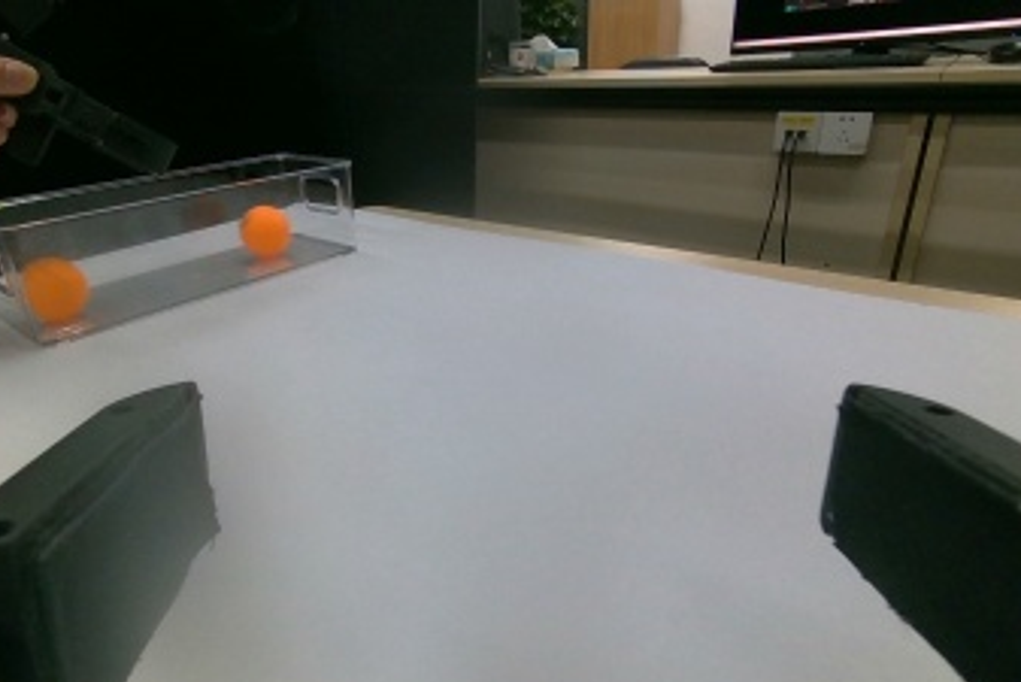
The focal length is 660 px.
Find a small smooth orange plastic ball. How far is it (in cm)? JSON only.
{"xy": [56, 283], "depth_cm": 37.6}
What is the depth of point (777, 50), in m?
1.64
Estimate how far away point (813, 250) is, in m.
1.42
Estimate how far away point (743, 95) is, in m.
1.40
